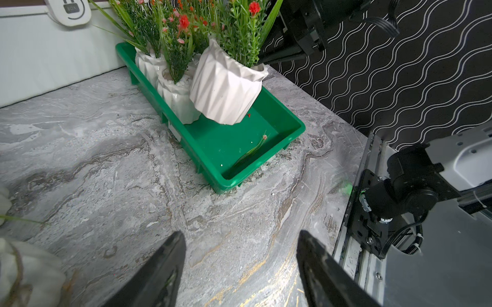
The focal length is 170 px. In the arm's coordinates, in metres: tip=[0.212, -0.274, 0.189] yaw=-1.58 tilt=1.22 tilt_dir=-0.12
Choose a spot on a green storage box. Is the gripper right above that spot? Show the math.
Green storage box: at (214, 143)
Spot straight below the gripper: (201, 281)
Offset right in the picture ≈ -0.009 m (as if seen from straight overhead; perspective puts the point's pixel right of the landing spot)
Offset up in the picture ≈ 0.215 m
Picture right, in the arm's axes = (cos(yaw), sin(yaw)) = (cos(-1.58), sin(-1.58)) = (-0.009, -1.000)
Picture up, in the arm's axes = (-sin(yaw), cos(yaw)) = (1.000, -0.009)
Move = offset right × picture right + offset up × picture up = -0.009 × (-0.009, -1.000) + 0.215 × (1.000, -0.009) = (0.215, 0.007) m
Goal = tip + move = (0.212, -0.274) + (0.215, 0.007) = (0.427, -0.267) m
Length of the move = √(0.215² + 0.007²) = 0.215 m
Lined up (within 0.02 m)? 0.215 ≥ 0.02, so no
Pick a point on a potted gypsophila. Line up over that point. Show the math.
Potted gypsophila: at (226, 86)
Spot straight below the gripper: (201, 281)
Offset right in the picture ≈ -0.017 m (as if seen from straight overhead; perspective puts the point's pixel right of the landing spot)
Offset up in the picture ≈ 0.166 m
Picture right, in the arm's axes = (cos(yaw), sin(yaw)) = (cos(-1.58), sin(-1.58)) = (-0.009, -1.000)
Picture up, in the arm's axes = (-sin(yaw), cos(yaw)) = (1.000, -0.009)
Move = offset right × picture right + offset up × picture up = -0.017 × (-0.009, -1.000) + 0.166 × (1.000, -0.009) = (0.166, 0.016) m
Goal = tip + move = (0.212, -0.274) + (0.166, 0.016) = (0.378, -0.258) m
Length of the move = √(0.166² + 0.016²) = 0.167 m
Already lined up (within 0.02 m)? 0.167 ≥ 0.02, so no
